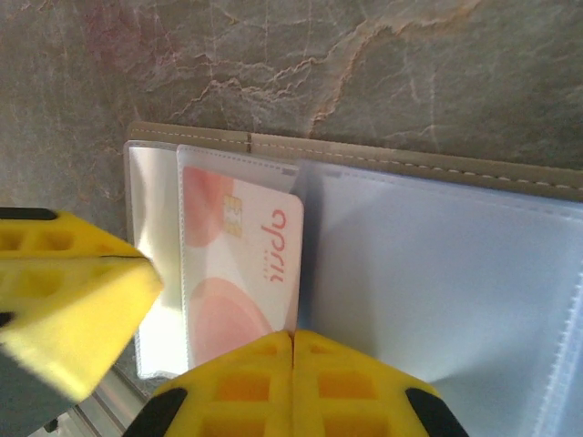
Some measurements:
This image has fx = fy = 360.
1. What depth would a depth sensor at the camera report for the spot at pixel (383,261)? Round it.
approximately 3 in
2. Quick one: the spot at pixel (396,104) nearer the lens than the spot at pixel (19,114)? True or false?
true
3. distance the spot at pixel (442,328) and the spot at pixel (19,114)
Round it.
approximately 11 in
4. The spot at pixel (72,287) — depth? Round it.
approximately 4 in
